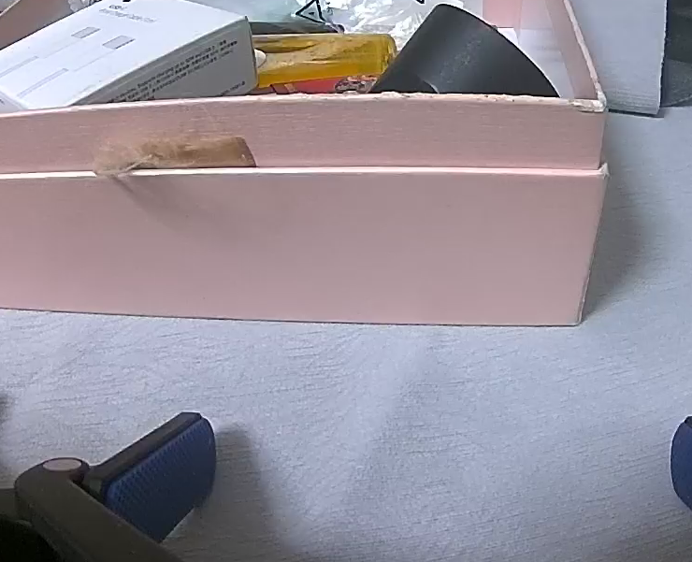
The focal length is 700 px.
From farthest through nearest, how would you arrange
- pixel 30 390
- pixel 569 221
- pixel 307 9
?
pixel 307 9 → pixel 30 390 → pixel 569 221

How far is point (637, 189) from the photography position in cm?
21.4

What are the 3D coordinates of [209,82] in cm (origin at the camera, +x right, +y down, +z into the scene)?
(-3.7, -5.2, 17.8)

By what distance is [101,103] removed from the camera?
157mm

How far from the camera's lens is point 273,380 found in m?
0.17

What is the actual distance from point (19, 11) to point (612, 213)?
21.2 cm

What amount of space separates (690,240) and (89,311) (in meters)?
0.18

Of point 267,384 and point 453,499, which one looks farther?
point 267,384

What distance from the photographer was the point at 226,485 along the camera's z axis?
147 mm

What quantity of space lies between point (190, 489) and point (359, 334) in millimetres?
68

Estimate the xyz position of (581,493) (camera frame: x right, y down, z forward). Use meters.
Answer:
(0.047, 0.044, 0.134)

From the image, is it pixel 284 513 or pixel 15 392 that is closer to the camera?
pixel 284 513

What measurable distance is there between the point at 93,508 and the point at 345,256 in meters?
0.10

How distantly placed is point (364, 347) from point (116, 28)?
4.46 inches

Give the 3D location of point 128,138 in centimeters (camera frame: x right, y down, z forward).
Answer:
(-5.0, -3.2, 15.2)

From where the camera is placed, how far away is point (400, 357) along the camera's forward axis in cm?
17.0

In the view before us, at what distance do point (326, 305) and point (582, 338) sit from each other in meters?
0.07

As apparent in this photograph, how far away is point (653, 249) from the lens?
190 millimetres

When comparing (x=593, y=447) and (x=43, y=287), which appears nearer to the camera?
(x=593, y=447)

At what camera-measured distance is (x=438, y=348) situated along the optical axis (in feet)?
0.56

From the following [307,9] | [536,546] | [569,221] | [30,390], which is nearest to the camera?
[536,546]

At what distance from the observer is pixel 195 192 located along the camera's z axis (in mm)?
158

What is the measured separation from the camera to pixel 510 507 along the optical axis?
5.28 inches
